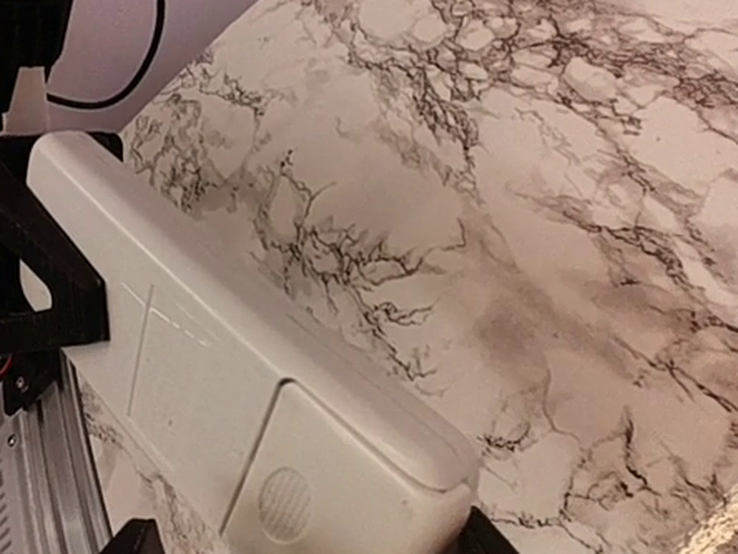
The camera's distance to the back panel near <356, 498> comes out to 8.3 centimeters.
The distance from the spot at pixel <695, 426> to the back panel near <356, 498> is 16.3 centimeters.
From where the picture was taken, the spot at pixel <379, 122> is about 34.9 centimeters away.
